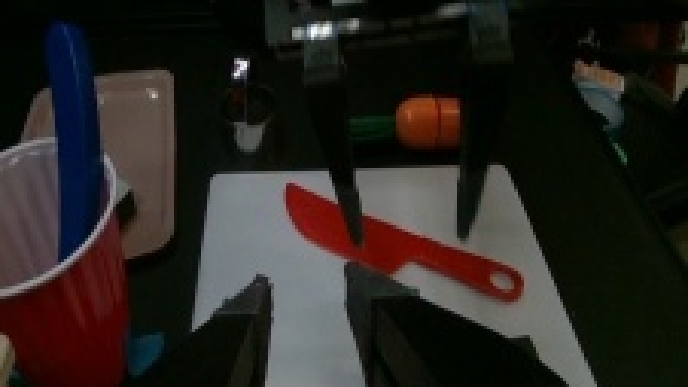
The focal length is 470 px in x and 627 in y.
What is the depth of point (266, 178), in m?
0.40
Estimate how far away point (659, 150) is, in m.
0.62
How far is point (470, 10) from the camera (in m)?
0.21
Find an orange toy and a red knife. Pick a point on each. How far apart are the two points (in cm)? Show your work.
Orange toy: at (433, 120), depth ≈ 39.4 cm
Red knife: at (397, 248), depth ≈ 34.7 cm
Difference across the image ≈ 8.8 cm
Depth difference = 39.4 - 34.7 = 4.7 cm
Total distance = sqrt(difference across the image^2 + depth difference^2) = sqrt(8.8^2 + 4.7^2) = 10.0 cm
